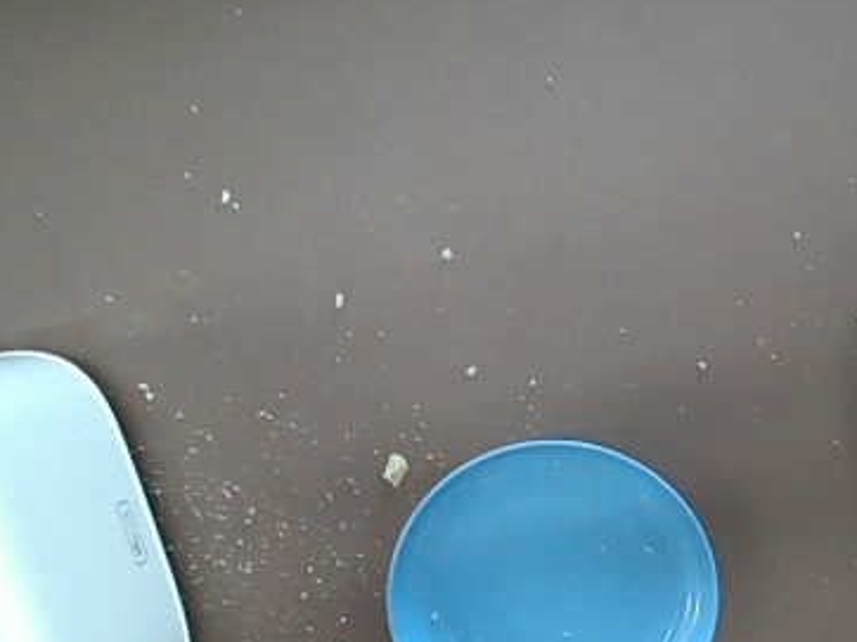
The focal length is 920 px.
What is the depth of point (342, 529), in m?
0.56
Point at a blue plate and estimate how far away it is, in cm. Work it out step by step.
Location: (555, 593)
Edges: (389, 596), (716, 596)
Apparent span = 716 - 389 = 327 px
Physical span ≈ 19.7 cm
Distance from the camera = focal length * physical span / apparent span = 920 * 19.7 / 327 = 55.4 cm
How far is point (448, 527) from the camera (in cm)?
55.2
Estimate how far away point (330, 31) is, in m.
0.51
